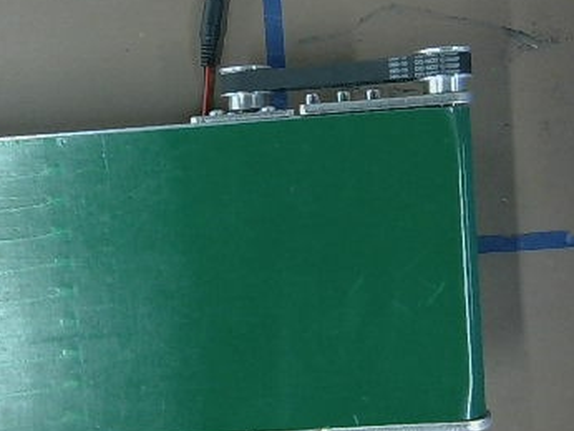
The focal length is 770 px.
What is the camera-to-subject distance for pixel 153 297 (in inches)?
14.51

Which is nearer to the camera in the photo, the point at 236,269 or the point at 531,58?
the point at 236,269

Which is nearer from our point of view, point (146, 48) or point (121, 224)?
point (121, 224)

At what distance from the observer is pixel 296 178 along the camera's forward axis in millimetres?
363

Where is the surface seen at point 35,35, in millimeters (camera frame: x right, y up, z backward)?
(-140, 101, -423)

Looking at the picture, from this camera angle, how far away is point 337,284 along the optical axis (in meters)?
0.367

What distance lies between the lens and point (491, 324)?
433 mm

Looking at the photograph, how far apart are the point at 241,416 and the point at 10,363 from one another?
0.377ft

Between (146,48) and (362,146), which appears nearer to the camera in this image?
(362,146)

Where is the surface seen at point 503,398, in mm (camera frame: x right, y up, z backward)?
(122, -103, -437)

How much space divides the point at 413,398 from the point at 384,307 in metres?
0.046

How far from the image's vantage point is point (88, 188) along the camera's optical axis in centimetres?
36.5

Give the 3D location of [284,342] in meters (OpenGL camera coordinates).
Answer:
(-0.001, -0.061, -0.368)

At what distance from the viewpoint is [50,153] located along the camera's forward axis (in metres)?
0.364

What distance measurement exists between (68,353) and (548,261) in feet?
0.855

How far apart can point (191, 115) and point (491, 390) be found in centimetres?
22.9

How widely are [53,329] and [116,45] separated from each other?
160 mm

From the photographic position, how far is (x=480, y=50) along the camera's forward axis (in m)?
0.420

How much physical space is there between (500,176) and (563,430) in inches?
5.83

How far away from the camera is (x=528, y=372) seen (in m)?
0.436

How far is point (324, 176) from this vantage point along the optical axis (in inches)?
14.28
